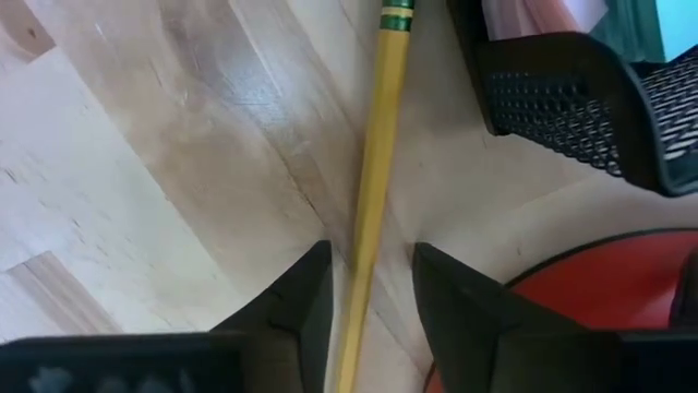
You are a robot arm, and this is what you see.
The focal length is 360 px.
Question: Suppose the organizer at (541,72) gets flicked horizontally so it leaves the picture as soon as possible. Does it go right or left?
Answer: right

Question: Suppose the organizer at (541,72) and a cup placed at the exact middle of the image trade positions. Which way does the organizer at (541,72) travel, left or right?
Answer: left

